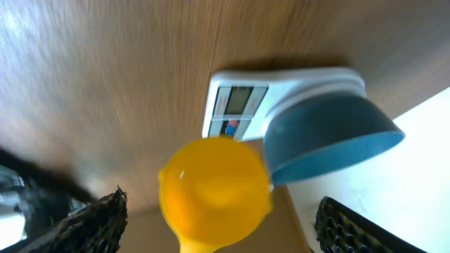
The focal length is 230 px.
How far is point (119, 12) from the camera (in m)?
0.159
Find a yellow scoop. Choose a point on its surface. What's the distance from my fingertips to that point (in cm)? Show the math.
Where the fingertips would meet: pixel (222, 207), depth ≈ 9.5 cm
Yellow scoop: pixel (214, 190), depth ≈ 13.5 cm
Forward = object depth - fingertip depth = 13.5 - 9.5 = 4.0 cm
Right of the fingertips ≈ -0.5 cm
Down from the fingertips ≈ 0.4 cm
Total distance = √(forward² + right² + down²) = √(4.0² + (-0.5)² + 0.4²) = 4.1 cm
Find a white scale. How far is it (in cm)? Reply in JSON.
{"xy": [250, 95], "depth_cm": 26.2}
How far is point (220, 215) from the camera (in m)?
0.135
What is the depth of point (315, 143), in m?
0.224
